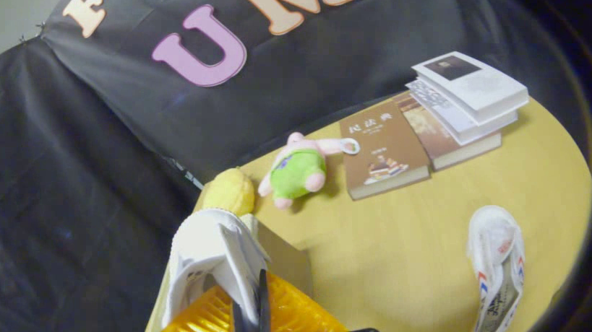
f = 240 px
1. Tell me the distance from the viewpoint to the table @ (400, 255). I need it in cm. Just the number.
33.5
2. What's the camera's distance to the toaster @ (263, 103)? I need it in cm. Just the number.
toaster not visible
3. Next, the distance between pixel (318, 68) and pixel (286, 193). I need it in cm. Just the number.
50.4
4. What distance is there between pixel (418, 95) and pixel (92, 226)? I need it in cm. Just the number.
108.5
